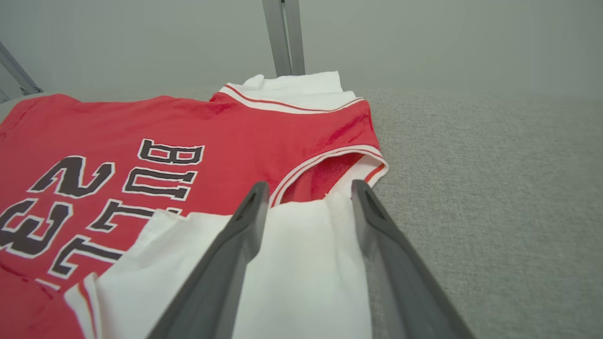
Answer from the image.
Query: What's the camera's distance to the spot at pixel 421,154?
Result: 7.3 in
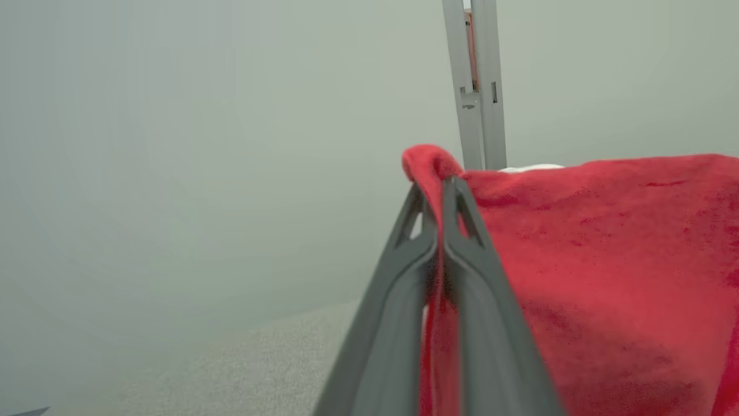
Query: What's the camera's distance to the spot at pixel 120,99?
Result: 22.4 in
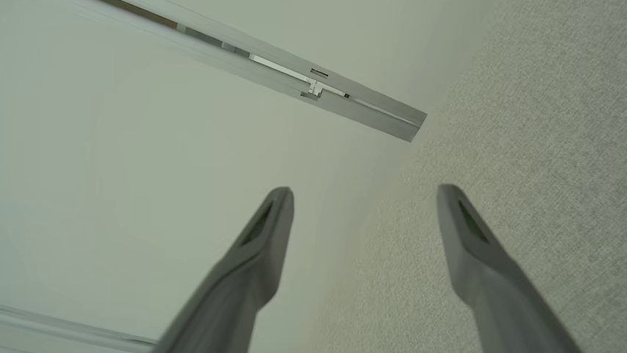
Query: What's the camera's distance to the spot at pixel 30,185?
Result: 36.2 in
